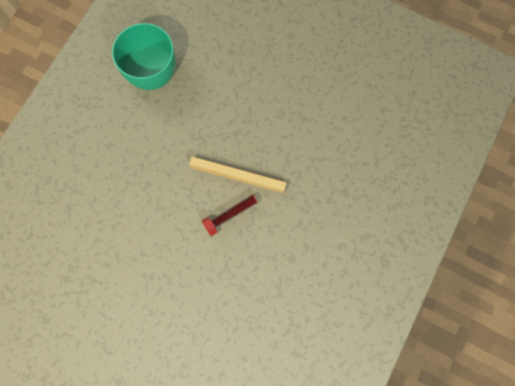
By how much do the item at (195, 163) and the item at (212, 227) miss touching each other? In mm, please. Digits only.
22
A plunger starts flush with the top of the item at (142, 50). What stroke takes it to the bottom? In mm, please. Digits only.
64
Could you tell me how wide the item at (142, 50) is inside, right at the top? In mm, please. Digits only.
109
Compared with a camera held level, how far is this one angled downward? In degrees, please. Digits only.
77
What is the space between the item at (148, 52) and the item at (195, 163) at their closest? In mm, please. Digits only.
158
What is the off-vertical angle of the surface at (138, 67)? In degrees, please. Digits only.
90
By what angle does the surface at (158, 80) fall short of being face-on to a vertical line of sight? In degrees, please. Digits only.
86
